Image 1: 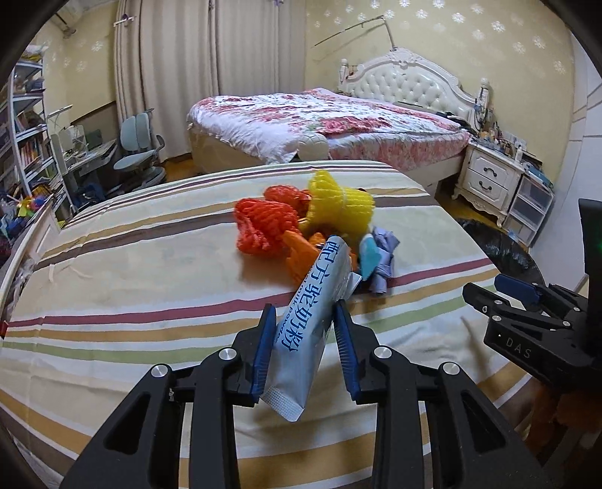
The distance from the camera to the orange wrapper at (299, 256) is 18.2 cm.
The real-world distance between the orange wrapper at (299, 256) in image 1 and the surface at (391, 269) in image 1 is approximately 8.4 cm.
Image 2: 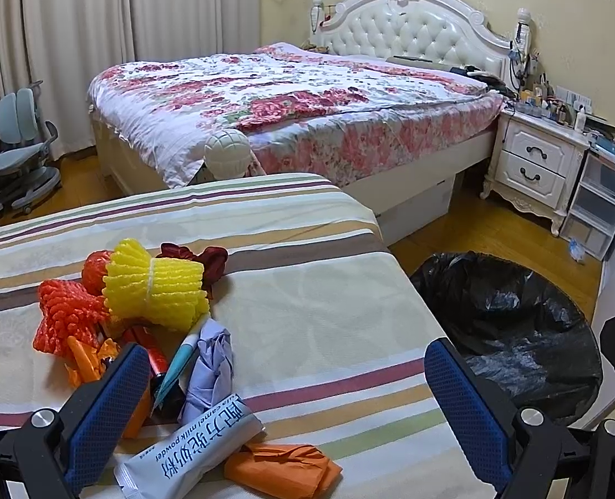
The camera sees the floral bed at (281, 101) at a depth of 80.3 cm.
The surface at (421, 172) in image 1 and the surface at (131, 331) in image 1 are 137.7 cm apart.
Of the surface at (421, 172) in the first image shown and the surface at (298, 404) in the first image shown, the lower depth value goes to the surface at (298, 404) in the first image shown.
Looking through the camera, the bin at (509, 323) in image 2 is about 41.2 cm away.
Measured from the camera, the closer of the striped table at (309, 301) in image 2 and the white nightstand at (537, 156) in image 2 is the striped table.
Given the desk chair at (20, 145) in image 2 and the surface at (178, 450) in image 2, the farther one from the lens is the desk chair at (20, 145) in image 2.
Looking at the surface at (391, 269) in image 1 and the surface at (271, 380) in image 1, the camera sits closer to the surface at (271, 380) in image 1.
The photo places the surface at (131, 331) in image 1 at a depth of 15.6 cm.
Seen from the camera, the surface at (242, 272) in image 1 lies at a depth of 21.5 cm.
